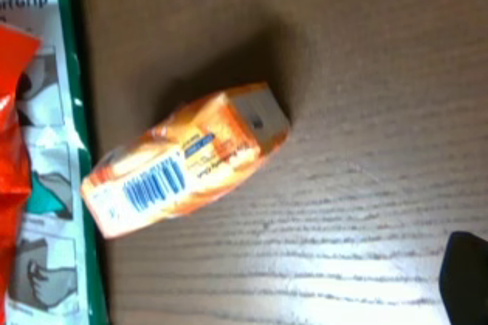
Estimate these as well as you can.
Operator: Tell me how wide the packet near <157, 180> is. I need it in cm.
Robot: about 3.3 cm
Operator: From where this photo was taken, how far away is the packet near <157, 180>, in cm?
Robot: about 17.9 cm
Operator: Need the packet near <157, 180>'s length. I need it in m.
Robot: about 0.082 m
